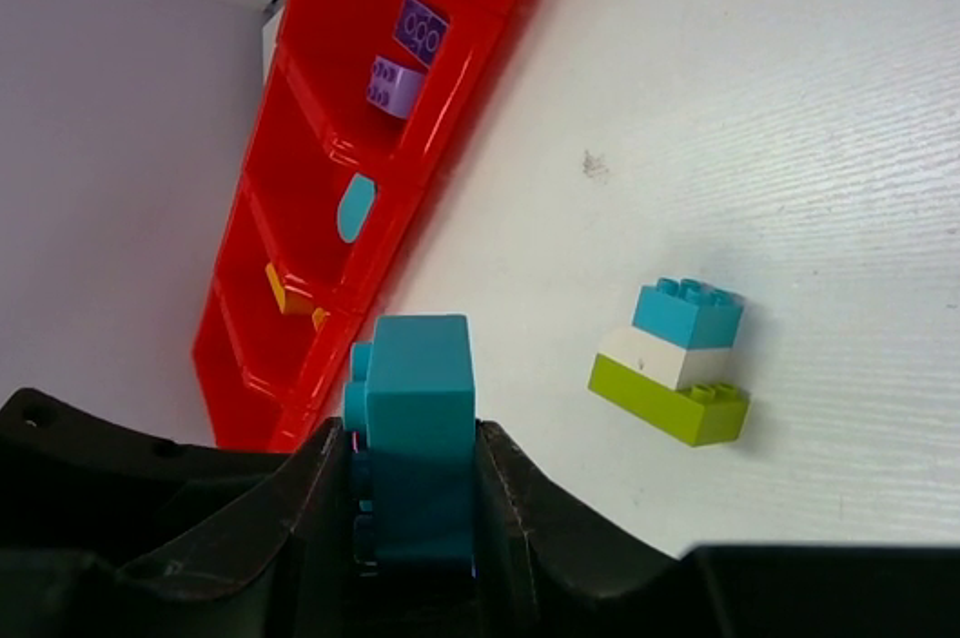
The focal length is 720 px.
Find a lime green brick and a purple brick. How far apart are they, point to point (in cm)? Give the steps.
Lime green brick: pixel (701, 414), depth ≈ 29.3 cm
Purple brick: pixel (394, 84), depth ≈ 47.6 cm
Gap across the image ≈ 23.8 cm
Depth gap = 47.6 - 29.3 = 18.3 cm
Straight-line distance = √(gap across the image² + depth gap²) = √(23.8² + 18.3²) = 30.0 cm
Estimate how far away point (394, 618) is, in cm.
13.9
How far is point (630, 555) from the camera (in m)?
0.077
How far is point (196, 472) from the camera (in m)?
0.174
